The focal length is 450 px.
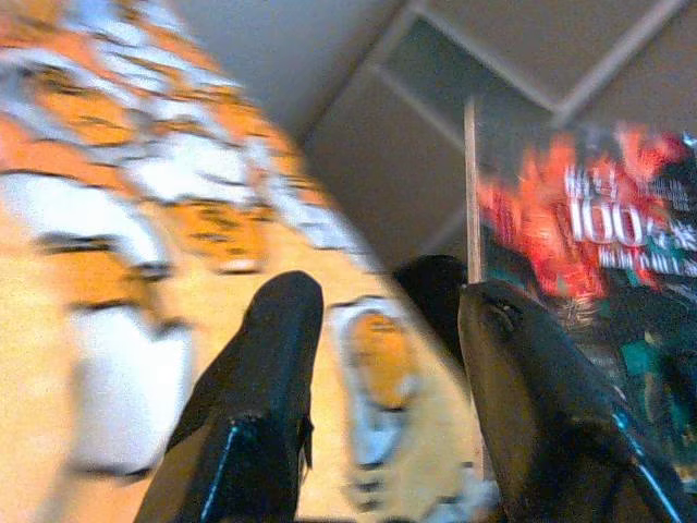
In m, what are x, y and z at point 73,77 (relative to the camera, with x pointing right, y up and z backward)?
(-0.330, 0.220, -0.517)

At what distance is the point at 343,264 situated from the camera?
595 mm

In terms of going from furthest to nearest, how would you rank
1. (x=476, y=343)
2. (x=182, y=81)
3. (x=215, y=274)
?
(x=182, y=81), (x=215, y=274), (x=476, y=343)

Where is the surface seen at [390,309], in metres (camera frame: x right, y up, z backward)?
(0.048, -0.059, -0.579)

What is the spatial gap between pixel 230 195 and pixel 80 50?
29.5cm

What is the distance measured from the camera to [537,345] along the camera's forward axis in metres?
0.072

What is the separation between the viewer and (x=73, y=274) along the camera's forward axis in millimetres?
310

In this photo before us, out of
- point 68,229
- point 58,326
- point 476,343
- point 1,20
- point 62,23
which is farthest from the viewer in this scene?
point 62,23

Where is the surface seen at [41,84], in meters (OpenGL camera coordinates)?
(-0.331, 0.192, -0.466)

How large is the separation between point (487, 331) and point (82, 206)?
0.383 metres

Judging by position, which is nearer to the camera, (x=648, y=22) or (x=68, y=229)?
(x=68, y=229)

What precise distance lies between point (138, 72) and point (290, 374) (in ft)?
2.371

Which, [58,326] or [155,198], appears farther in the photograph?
[155,198]

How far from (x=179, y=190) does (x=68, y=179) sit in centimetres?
11.3

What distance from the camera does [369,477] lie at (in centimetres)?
36.5

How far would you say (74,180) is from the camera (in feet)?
1.271

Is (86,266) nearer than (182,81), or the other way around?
(86,266)

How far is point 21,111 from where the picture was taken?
41.2 centimetres

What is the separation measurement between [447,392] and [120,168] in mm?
438

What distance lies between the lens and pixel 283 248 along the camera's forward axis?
52.3 cm

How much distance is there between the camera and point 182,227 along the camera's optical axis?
1.421 feet

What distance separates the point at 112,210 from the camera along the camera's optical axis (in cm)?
38.7

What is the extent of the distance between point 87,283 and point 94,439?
11.7cm
